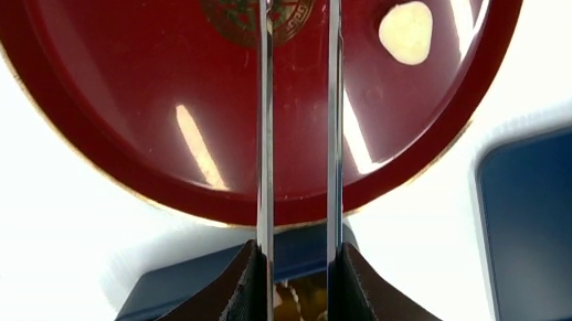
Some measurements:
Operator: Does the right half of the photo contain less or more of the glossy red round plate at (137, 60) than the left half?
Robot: less
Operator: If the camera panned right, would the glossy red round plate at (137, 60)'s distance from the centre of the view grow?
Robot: yes
